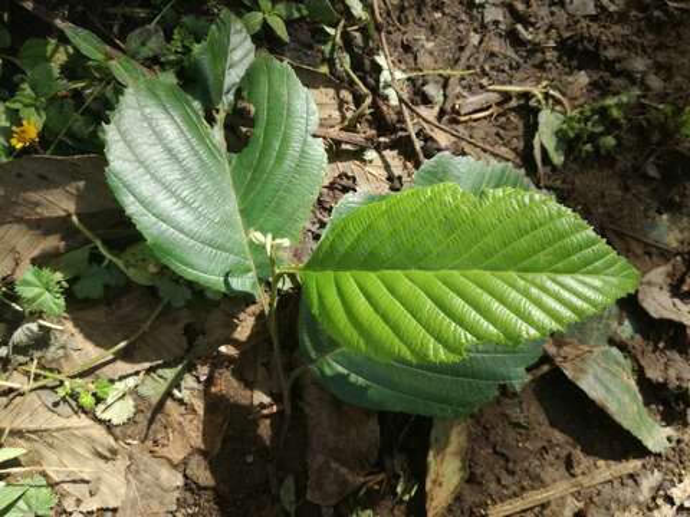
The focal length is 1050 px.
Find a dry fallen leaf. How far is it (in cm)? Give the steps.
Location: (117, 329)
Edges: (51, 343), (191, 319)
Size in pixels = √((191 − 51)² + (343 − 319)²) = 142 px
Actual size ≈ 5.8 cm
Depth = focal length × actual size / size in pixels = 1050 × 5.8 / 142 = 42.9 cm
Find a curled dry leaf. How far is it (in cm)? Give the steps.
Location: (610, 387)
Edges: (561, 339), (667, 445)
Size in pixels = √((667 − 561)² + (445 − 339)²) = 150 px
Actual size ≈ 6.6 cm
Depth = focal length × actual size / size in pixels = 1050 × 6.6 / 150 = 46.2 cm
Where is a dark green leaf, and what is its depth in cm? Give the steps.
Location: (206, 180)
Edges: (120, 200), (321, 148)
Size in pixels = √((321 − 120)² + (200 − 148)²) = 208 px
Actual size ≈ 8.0 cm
Depth = focal length × actual size / size in pixels = 1050 × 8.0 / 208 = 40.4 cm
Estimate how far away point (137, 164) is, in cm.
39.0
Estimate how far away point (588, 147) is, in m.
0.496
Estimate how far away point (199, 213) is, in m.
0.402
